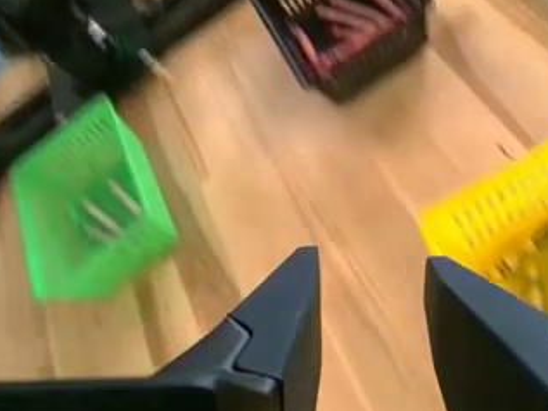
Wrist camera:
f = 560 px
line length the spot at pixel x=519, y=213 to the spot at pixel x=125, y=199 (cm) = 33.9
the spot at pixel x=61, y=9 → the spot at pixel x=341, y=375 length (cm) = 40.5
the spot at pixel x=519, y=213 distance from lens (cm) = 32.1
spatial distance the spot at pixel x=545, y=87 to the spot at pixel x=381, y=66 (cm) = 12.1
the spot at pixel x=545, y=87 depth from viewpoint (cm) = 36.7
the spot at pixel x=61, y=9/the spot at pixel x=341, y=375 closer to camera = spot at pixel x=341, y=375
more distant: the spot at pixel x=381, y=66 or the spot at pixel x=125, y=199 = spot at pixel x=125, y=199
